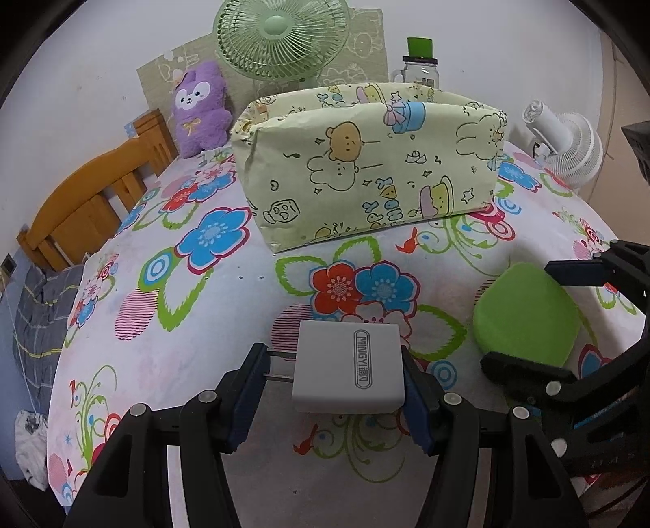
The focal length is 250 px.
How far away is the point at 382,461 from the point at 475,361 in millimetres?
72

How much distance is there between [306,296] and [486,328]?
110 mm

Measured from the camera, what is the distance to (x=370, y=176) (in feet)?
0.47

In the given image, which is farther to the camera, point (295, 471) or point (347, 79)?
point (347, 79)

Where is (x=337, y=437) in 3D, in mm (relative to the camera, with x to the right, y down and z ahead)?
(5, 74, 104)

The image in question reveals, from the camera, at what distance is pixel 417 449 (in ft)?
0.31

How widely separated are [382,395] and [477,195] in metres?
0.18

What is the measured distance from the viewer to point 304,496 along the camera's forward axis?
8.5cm

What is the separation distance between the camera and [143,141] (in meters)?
0.41

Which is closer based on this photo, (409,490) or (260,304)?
(409,490)

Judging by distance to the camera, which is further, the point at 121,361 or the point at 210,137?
the point at 210,137

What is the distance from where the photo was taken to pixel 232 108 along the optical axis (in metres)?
0.46

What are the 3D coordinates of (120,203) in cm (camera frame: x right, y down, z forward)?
(-63.5, -24.6, 53.7)

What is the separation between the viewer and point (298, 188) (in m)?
0.14

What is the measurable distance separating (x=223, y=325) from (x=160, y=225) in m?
0.20

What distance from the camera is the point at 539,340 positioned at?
0.10 meters

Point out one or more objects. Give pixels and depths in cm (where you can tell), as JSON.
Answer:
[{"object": "green fan", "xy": [279, 37]}, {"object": "pale yellow cartoon-print pouch", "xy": [365, 170], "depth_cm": 14.0}, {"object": "green lid", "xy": [420, 47]}, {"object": "small white fan", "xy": [568, 146]}, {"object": "purple plush toy", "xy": [198, 110], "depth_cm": 36.6}, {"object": "flowered tablecloth", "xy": [183, 325], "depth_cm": 15.6}]

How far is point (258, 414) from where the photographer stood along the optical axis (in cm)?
11.4
